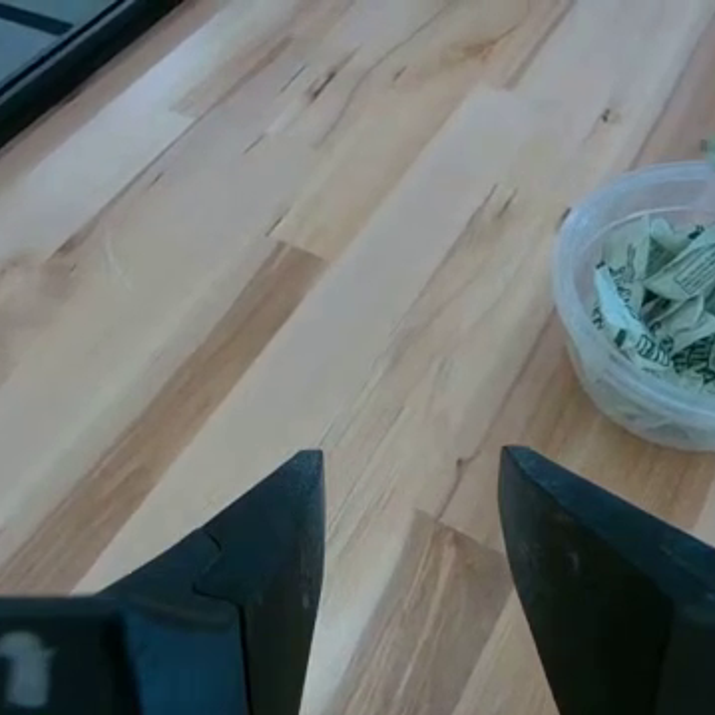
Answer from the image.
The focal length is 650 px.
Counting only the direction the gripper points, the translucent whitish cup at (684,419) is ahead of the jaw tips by 7.4 centimetres.
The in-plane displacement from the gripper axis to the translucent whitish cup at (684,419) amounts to 8.4 centimetres right and 2.3 centimetres down.
